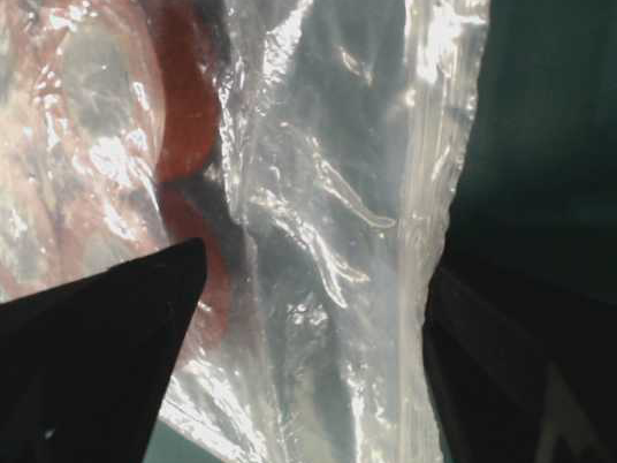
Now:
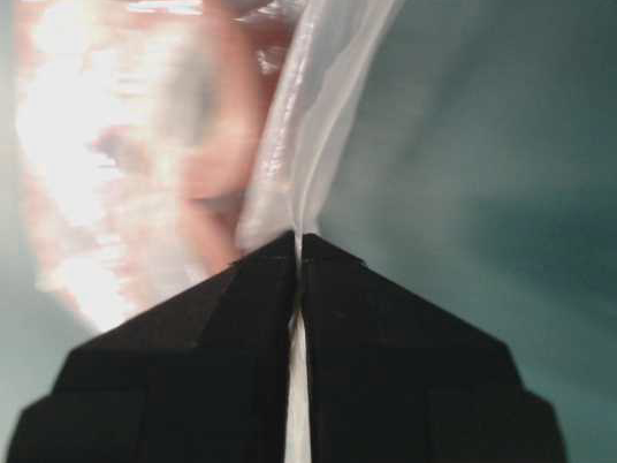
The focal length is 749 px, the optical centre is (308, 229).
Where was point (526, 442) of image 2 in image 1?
on the gripper
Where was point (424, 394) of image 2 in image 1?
on the gripper
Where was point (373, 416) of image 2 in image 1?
on the gripper
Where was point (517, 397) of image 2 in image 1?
on the gripper
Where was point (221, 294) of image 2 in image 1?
on the gripper
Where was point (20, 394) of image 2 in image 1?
out of view
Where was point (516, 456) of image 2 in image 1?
on the gripper
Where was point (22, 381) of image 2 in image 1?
out of view
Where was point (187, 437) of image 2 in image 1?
on the gripper
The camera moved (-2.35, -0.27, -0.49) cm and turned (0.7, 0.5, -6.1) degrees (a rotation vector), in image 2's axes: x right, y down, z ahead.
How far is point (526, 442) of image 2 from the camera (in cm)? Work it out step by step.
Match in image 1: it moves with the camera, so can't triangulate
Estimated depth: about 7.6 cm
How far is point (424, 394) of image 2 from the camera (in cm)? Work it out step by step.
Match in image 1: it moves with the camera, so can't triangulate
Estimated depth: about 7.9 cm
